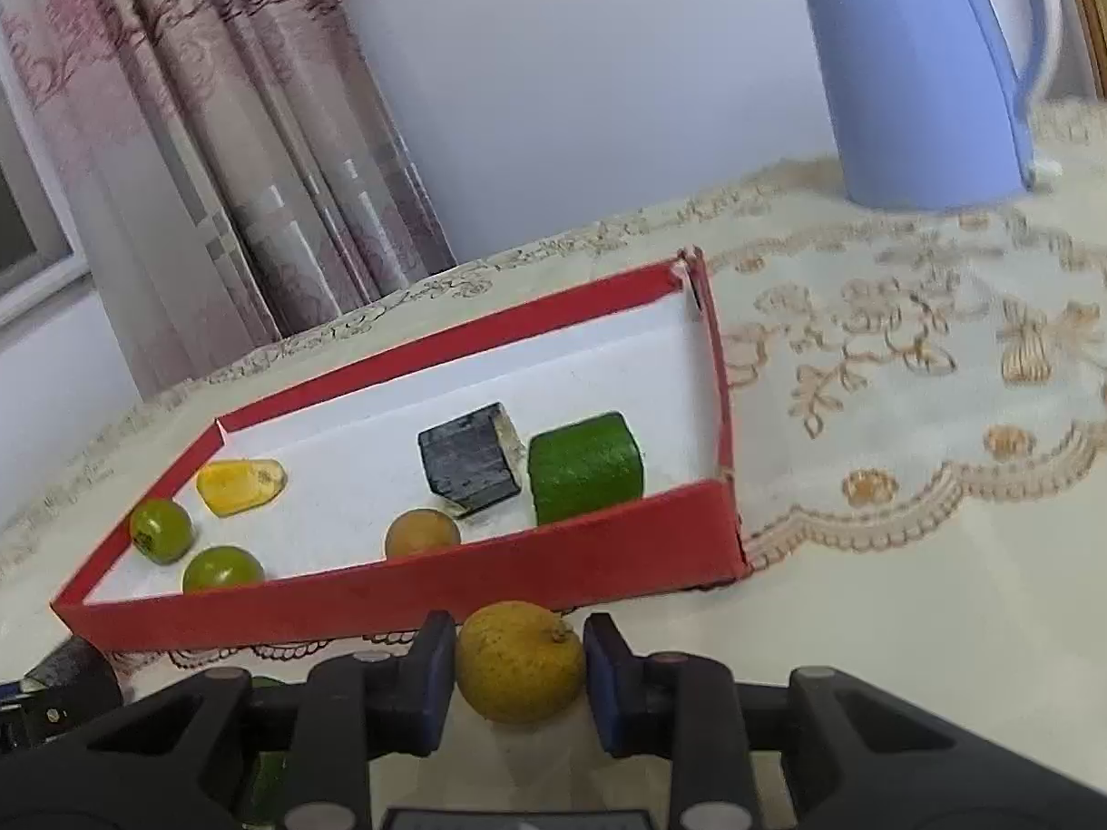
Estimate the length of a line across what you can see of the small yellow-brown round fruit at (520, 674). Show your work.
Actual span ≈ 2.5 cm
Endpoints: (520, 601), (520, 727)
Span in pixels = 727 - 601 = 126 px
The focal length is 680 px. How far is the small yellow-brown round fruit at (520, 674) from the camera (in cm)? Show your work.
Distance from the camera = focal length × actual span / span in pixels = 680 × 2.5 / 126 = 13.5 cm
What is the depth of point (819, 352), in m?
0.268
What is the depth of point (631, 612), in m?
0.188
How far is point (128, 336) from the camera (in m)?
0.961
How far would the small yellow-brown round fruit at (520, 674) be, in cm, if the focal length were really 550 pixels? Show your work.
Distance from the camera = focal length × actual span / span in pixels = 550 × 2.5 / 126 = 10.9 cm
